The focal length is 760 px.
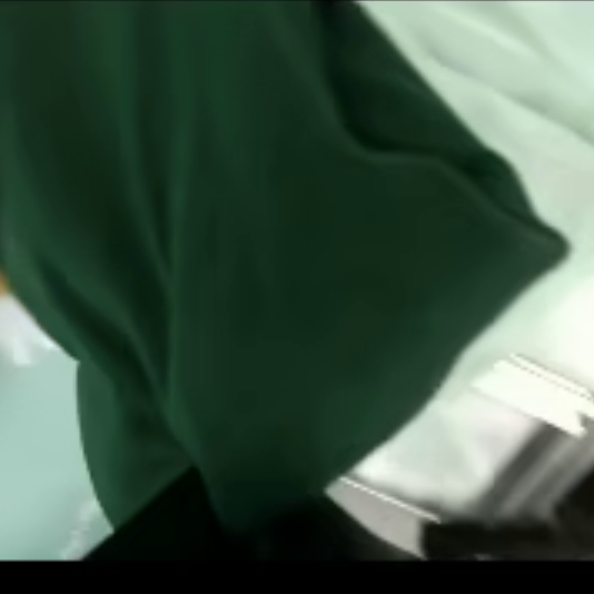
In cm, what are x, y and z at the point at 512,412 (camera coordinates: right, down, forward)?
(12.4, 6.7, 45.4)

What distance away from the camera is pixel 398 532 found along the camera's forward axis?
19.21 inches

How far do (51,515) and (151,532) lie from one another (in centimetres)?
38.6

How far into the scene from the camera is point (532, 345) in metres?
0.437

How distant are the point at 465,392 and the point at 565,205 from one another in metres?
0.117

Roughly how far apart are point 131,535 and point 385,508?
0.367 m

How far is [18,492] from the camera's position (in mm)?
479

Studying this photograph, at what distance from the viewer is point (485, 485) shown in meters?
0.474

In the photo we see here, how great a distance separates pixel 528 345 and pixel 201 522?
0.328m

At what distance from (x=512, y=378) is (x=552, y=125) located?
0.141 metres

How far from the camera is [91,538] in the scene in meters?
0.491

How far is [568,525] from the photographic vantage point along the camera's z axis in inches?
18.97

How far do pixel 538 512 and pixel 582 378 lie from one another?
9.3 centimetres

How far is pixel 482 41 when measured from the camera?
0.379 metres

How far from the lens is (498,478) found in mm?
472

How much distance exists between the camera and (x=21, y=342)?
44.1cm

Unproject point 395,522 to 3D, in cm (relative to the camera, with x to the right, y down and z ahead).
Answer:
(6.2, 14.2, 48.5)

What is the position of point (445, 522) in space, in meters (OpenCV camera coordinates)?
(0.093, 0.141, 0.485)
